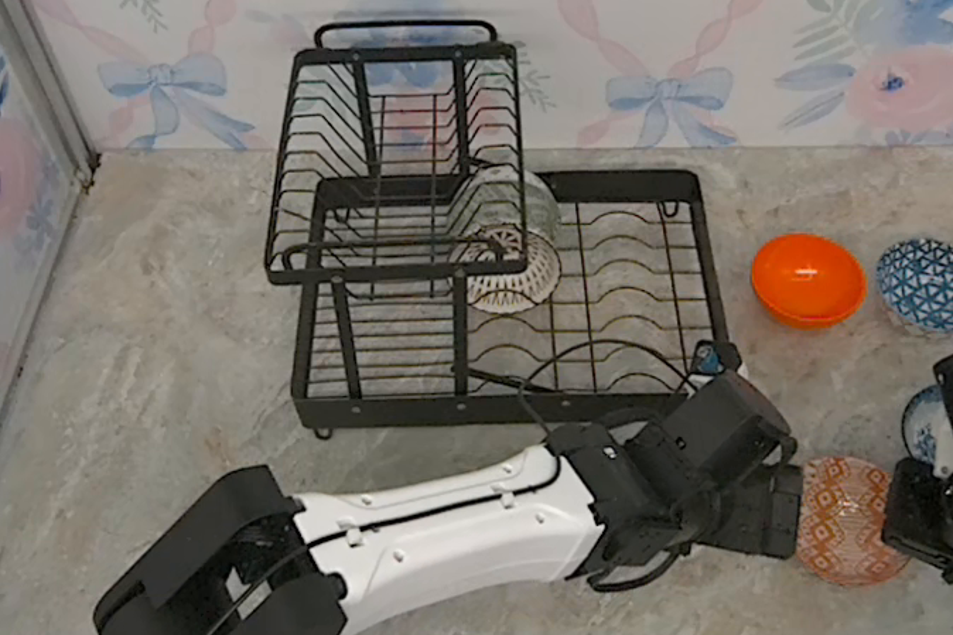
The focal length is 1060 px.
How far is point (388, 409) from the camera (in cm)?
94.2
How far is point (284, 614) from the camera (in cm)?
45.1
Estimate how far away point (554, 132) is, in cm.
122.5
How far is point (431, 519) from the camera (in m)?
0.528
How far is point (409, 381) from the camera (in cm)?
104.0
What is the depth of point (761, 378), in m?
1.043
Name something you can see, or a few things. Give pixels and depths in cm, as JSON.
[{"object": "green geometric pattern bowl", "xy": [535, 204], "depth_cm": 110.2}, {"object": "orange plastic bowl", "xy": [805, 282], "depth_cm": 106.8}]
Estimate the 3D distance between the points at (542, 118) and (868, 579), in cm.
60.8
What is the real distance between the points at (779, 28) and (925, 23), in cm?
15.3
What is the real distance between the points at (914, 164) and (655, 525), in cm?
76.5
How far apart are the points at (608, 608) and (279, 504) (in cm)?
47.8
